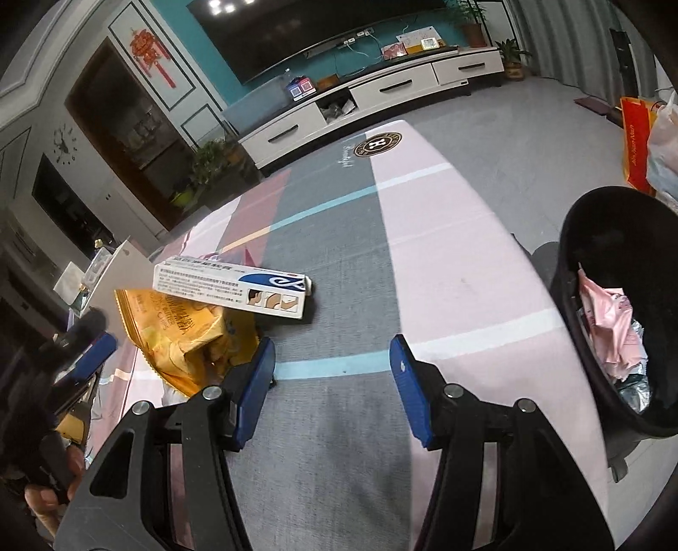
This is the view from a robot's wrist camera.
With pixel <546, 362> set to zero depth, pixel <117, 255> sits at 0.274 m.
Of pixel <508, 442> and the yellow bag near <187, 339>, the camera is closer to pixel <508, 442>.
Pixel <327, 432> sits 0.152 m from the camera.
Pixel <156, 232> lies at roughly 2.543 m from the camera.
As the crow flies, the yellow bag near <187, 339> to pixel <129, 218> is 3.253 m.
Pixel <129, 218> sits 2.321 m from the camera.
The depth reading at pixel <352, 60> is 1.430 m.
